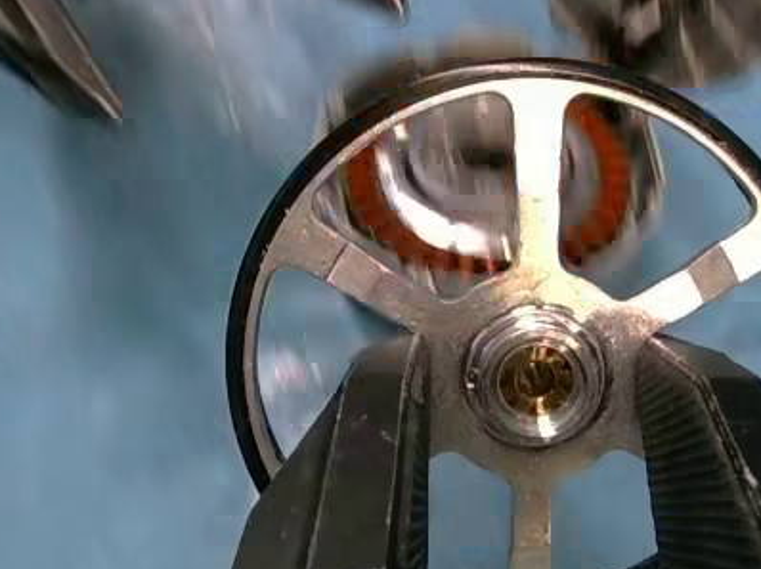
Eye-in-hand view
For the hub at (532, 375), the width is 1.8 centimetres.
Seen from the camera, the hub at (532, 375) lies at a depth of 9.5 centimetres.
